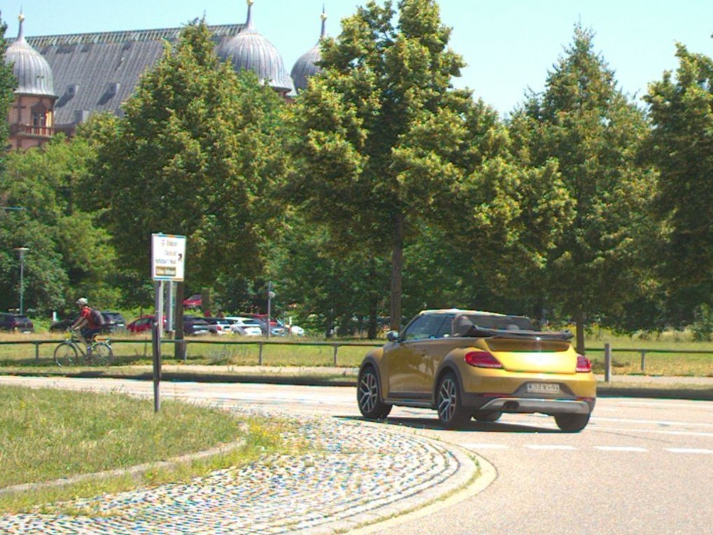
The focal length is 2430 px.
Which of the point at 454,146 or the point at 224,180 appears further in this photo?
the point at 224,180

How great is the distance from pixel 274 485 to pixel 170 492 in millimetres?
1245

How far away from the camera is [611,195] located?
210 feet

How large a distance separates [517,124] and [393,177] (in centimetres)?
341

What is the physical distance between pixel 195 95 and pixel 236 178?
11602 millimetres

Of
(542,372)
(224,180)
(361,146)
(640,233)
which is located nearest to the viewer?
(542,372)

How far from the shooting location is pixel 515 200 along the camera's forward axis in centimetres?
5666

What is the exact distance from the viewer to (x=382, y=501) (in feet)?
54.2

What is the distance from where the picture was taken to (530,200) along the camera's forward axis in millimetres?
56525

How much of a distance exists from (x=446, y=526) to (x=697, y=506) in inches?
115

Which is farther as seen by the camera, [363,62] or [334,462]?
[363,62]

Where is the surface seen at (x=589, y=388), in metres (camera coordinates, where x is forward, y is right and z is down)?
(28.22, 2.71, 1.39)

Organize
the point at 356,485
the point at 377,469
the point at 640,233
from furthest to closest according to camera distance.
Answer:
the point at 640,233 > the point at 377,469 > the point at 356,485

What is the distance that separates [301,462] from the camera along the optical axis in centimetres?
1962

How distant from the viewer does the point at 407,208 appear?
5816cm

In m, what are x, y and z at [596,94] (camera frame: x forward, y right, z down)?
(64.41, 6.36, -4.53)

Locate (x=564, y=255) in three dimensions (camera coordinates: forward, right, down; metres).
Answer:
(58.79, 5.04, -0.29)

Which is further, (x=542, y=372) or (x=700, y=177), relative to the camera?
(x=700, y=177)

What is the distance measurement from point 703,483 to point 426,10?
127 feet

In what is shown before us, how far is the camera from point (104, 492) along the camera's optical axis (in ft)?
54.0

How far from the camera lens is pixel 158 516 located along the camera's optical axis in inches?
584

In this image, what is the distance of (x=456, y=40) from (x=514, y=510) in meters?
41.7

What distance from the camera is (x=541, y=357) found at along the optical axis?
2815 centimetres
